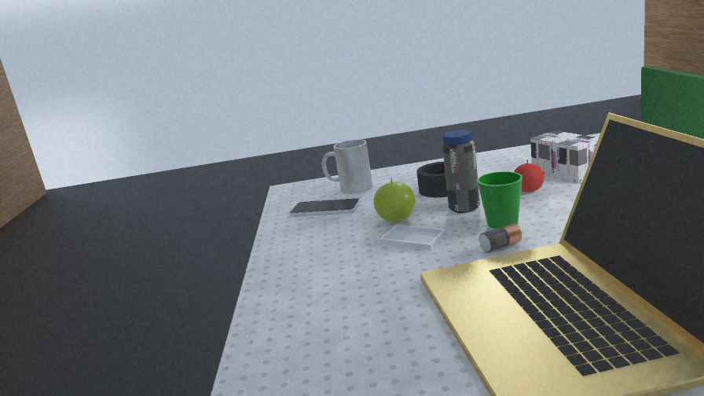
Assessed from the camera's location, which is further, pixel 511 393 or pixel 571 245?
pixel 571 245

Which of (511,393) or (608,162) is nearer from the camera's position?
(511,393)

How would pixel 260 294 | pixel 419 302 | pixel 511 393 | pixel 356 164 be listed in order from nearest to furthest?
1. pixel 511 393
2. pixel 419 302
3. pixel 260 294
4. pixel 356 164

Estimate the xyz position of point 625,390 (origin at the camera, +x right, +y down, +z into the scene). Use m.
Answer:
(0.274, 0.193, 0.575)

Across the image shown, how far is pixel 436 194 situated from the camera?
3.972 ft

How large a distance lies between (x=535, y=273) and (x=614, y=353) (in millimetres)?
207

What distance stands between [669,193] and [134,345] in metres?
2.456

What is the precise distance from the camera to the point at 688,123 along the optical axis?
4.212ft

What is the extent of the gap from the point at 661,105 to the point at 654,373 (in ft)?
3.233

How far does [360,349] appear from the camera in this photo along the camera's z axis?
28.84 inches

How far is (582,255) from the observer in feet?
2.753

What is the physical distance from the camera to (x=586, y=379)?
598 mm

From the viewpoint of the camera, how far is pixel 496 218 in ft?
3.303

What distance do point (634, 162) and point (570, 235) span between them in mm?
157

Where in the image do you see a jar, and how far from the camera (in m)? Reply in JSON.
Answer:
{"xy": [460, 170], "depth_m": 1.075}

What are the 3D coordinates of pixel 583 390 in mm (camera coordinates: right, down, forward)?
(236, 197, 583)

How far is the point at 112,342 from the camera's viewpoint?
8.741 ft

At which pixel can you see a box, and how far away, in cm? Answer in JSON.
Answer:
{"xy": [562, 155], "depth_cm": 117.8}

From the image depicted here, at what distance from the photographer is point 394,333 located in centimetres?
75.4

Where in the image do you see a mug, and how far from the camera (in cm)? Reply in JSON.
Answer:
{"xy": [350, 166], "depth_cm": 129.8}

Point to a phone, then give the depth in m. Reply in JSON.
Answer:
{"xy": [325, 207], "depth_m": 1.234}
